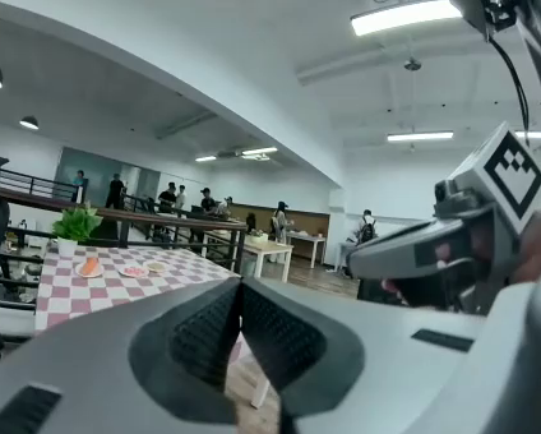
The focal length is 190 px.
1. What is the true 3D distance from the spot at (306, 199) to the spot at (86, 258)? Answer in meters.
5.317 meters
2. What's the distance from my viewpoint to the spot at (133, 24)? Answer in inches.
30.9 inches
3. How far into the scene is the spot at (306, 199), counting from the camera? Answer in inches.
220.5 inches
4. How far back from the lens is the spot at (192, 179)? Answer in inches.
230.1 inches
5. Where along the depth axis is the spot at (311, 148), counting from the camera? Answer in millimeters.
3323 millimeters
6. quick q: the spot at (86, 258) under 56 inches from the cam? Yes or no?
yes
